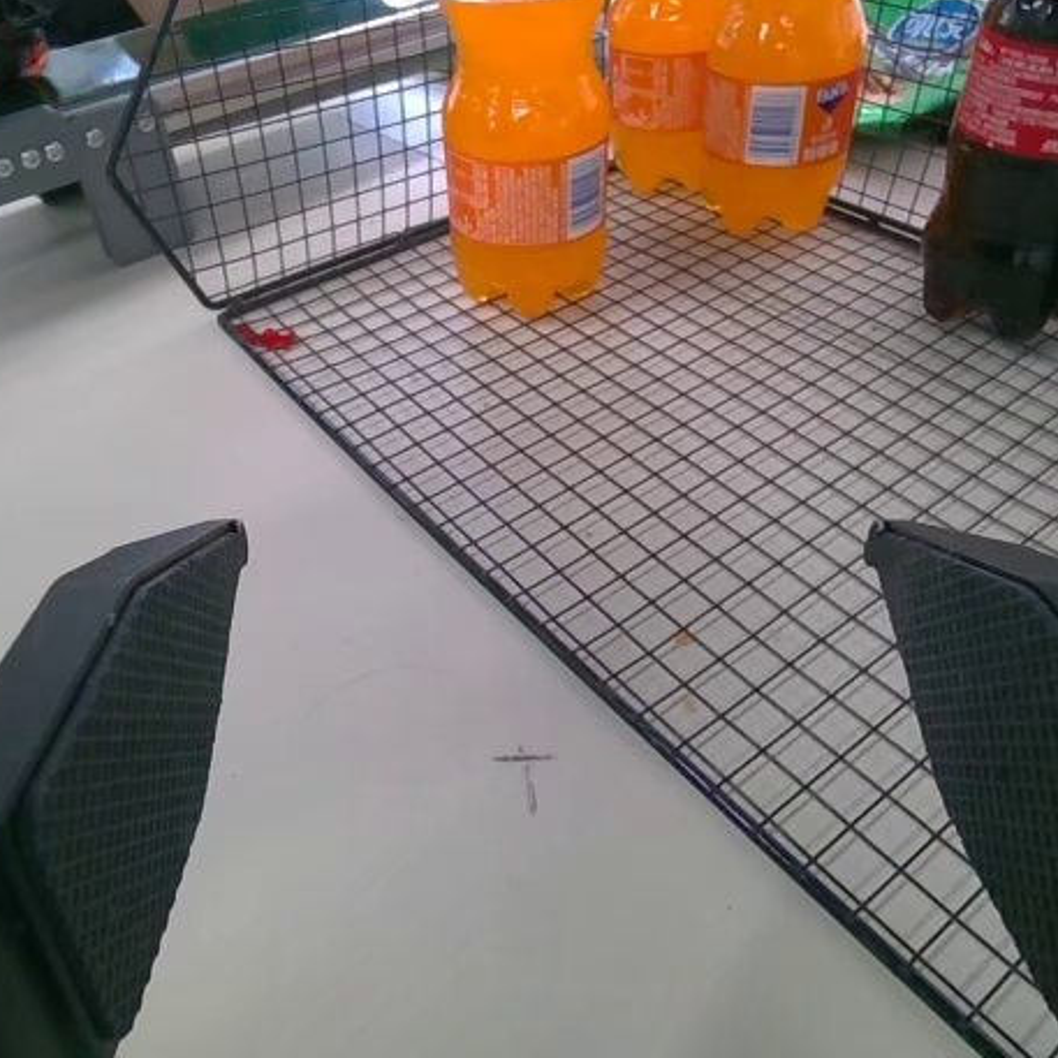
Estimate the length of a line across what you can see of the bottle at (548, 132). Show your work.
Real size ~ 5.8 cm
Opposite edges: (445, 134), (607, 131)
Apparent size = sqrt((607 - 445)**2 + (134 - 131)**2) = 162 px
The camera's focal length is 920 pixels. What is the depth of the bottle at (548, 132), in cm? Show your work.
Distance from the camera = focal length * real size / apparent size = 920 * 5.8 / 162 = 32.9 cm
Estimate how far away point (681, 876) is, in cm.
19.5
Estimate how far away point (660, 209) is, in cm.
42.8
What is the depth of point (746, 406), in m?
0.314
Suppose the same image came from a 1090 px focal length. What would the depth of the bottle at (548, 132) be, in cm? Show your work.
Distance from the camera = focal length * real size / apparent size = 1090 * 5.8 / 162 = 39.0 cm
